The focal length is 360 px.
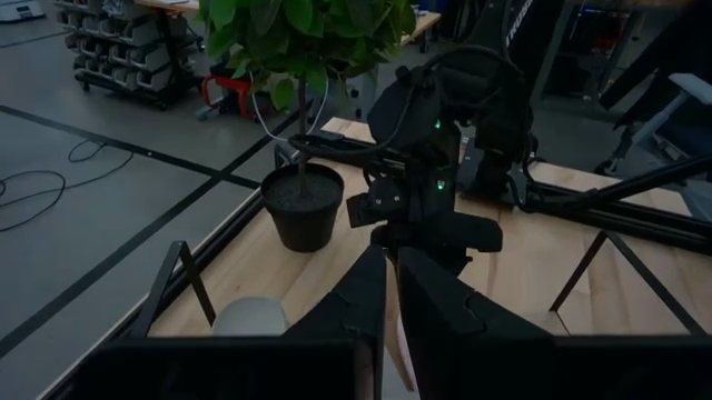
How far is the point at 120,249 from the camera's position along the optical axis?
1847 mm

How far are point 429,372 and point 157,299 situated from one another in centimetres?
26.6

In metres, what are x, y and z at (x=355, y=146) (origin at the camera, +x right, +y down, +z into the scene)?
(-0.007, -0.131, 0.817)

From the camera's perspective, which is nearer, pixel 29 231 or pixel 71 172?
pixel 29 231

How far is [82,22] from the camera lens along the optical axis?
288.1cm

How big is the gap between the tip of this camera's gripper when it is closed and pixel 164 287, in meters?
0.24

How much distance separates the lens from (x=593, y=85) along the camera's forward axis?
3.03 metres

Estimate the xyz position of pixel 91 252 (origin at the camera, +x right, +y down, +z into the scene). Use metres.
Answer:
(-1.360, 0.249, 1.818)

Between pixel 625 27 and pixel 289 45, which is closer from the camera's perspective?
pixel 289 45

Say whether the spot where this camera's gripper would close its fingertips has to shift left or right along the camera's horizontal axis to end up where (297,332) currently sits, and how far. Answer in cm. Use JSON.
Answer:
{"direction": "left", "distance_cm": 2.0}

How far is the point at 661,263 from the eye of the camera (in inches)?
23.24

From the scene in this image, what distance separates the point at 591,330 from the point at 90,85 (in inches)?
172.14

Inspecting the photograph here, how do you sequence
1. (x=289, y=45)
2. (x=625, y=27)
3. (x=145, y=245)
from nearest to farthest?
1. (x=289, y=45)
2. (x=145, y=245)
3. (x=625, y=27)

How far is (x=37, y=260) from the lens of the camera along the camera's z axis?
1764 millimetres

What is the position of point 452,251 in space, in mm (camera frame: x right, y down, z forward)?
(86, 44, 332)

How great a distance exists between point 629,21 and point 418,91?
3.42m

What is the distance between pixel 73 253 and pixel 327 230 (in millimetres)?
1884

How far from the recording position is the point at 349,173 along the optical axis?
29.88 inches

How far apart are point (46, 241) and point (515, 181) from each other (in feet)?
7.50

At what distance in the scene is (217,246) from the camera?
0.56 m

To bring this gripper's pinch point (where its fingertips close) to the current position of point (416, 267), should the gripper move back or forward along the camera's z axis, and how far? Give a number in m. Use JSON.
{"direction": "back", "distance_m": 0.021}

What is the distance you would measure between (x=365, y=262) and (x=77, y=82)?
4.55 metres

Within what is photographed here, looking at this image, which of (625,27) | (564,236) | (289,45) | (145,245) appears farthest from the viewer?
(625,27)

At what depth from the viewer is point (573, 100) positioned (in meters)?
3.01

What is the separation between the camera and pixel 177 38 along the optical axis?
9.837ft

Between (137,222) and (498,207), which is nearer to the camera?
(498,207)

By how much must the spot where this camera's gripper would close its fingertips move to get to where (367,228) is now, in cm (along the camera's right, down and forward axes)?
(0.6, 2.3, 51.4)
